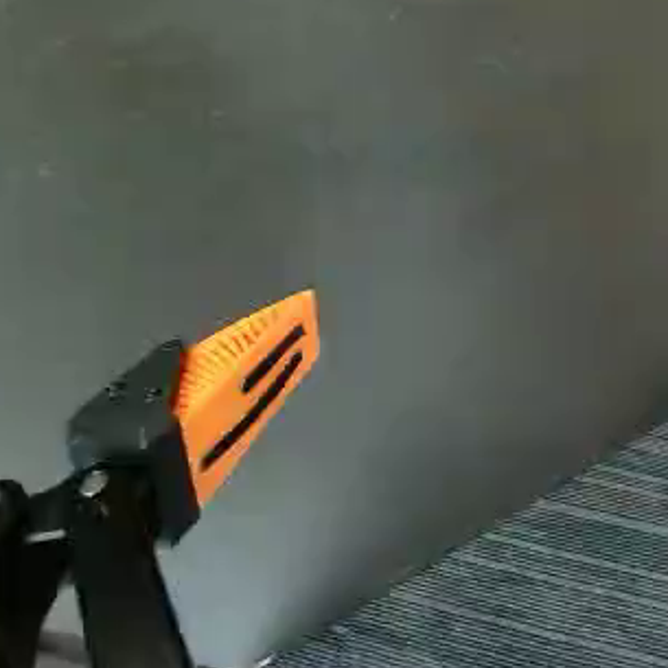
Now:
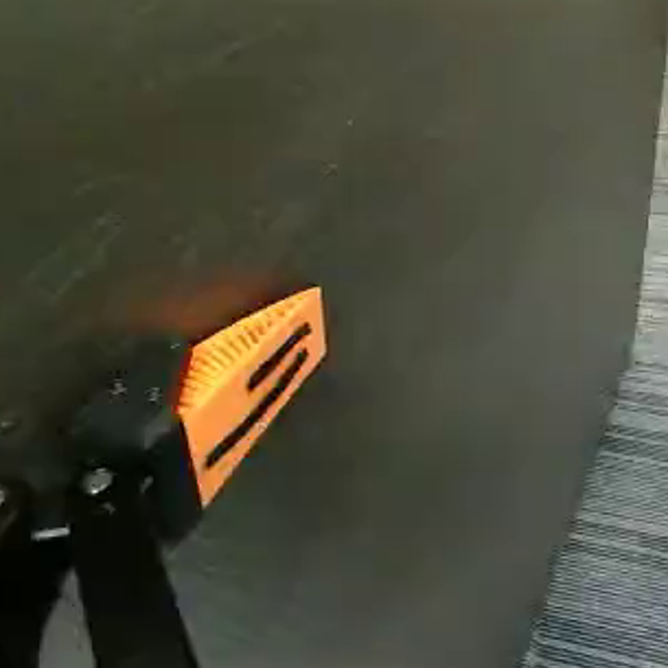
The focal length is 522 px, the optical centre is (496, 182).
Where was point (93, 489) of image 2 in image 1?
on the gripper
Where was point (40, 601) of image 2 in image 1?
on the gripper
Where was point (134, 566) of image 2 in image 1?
on the gripper
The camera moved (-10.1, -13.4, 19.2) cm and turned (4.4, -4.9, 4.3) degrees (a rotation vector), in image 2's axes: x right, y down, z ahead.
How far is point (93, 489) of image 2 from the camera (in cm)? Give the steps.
In image 1: it moves with the camera, so can't triangulate
Depth ≈ 10.1 cm
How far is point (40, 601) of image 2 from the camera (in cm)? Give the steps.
In image 1: it moves with the camera, so can't triangulate
Depth ≈ 10.1 cm
